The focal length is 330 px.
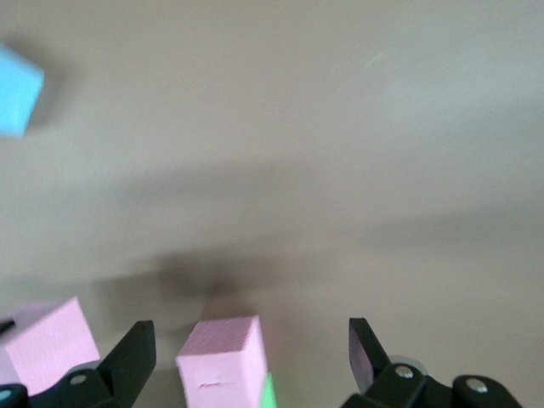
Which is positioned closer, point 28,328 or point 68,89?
point 28,328

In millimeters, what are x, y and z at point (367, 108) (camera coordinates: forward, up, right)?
(273, 81, 78)

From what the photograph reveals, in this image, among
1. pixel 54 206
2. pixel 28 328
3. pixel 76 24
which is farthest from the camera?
pixel 54 206

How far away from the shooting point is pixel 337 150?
28.2 cm

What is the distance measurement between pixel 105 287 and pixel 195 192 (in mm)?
141

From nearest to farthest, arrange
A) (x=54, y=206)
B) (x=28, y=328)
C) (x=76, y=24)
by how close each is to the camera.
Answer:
1. (x=28, y=328)
2. (x=76, y=24)
3. (x=54, y=206)

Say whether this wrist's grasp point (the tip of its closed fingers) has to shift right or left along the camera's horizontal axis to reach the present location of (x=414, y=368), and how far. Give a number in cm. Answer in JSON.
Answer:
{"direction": "right", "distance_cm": 5.6}

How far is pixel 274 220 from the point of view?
0.300m

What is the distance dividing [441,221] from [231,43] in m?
0.235

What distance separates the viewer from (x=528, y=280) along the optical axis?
0.930ft

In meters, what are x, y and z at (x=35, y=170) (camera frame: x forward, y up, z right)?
(0.319, 0.034, -0.234)

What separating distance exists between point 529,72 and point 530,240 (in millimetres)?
136

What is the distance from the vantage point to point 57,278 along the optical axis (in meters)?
0.338

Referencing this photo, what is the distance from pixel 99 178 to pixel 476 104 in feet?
1.112

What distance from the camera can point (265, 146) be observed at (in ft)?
0.948

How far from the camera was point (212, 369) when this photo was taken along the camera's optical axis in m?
0.268

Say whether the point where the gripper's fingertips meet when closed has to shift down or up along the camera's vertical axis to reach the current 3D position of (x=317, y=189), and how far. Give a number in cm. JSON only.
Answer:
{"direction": "up", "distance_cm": 7.4}

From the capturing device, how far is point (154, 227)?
1.033 ft

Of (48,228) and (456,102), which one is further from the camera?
(48,228)

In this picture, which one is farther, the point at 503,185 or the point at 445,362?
the point at 445,362

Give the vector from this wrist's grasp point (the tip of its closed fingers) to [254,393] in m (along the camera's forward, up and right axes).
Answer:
(0.117, -0.102, -0.006)

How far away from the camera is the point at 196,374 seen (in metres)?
0.269

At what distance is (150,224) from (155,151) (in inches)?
2.76

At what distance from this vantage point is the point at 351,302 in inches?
12.04

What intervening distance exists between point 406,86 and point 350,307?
0.200 meters

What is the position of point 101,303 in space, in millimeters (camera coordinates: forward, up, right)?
(337, -102, -178)

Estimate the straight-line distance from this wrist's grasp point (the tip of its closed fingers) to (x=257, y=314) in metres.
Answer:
0.163
